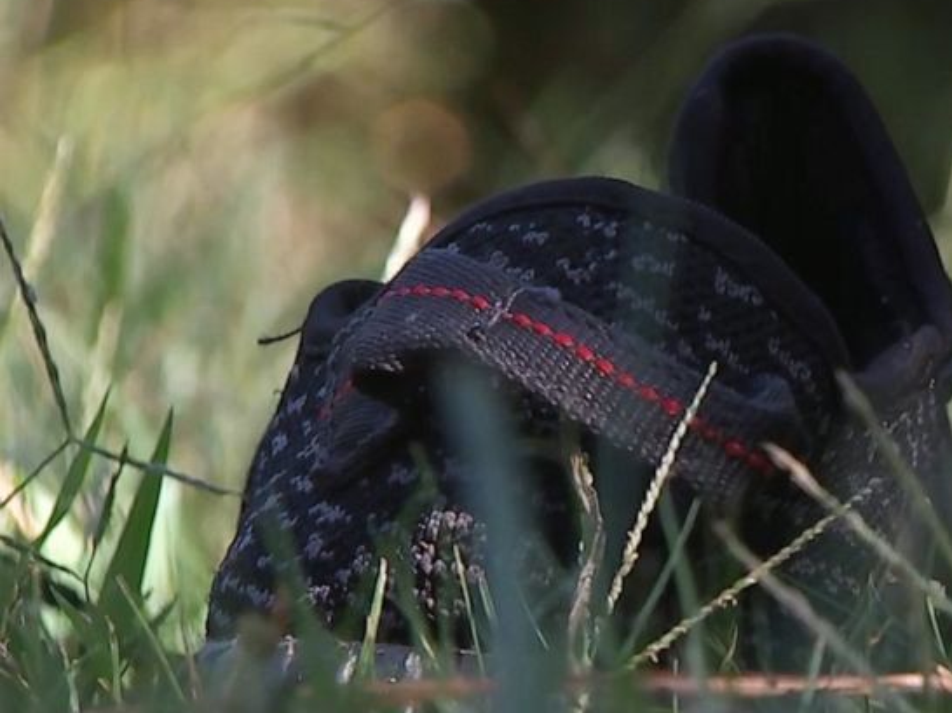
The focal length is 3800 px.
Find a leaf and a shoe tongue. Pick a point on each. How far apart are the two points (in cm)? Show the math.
Leaf: at (133, 572), depth ≈ 80.3 cm
Shoe tongue: at (816, 185), depth ≈ 85.9 cm
Difference across the image ≈ 16.7 cm
Depth difference = 85.9 - 80.3 = 5.6 cm
Straight-line distance = √(difference across the image² + depth difference²) = √(16.7² + 5.6²) = 17.6 cm
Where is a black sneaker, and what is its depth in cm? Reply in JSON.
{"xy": [633, 380], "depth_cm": 75.5}
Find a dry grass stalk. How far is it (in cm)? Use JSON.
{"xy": [694, 684], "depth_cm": 65.8}
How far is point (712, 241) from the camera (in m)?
0.792
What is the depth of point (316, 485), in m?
0.792
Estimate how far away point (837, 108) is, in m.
0.860
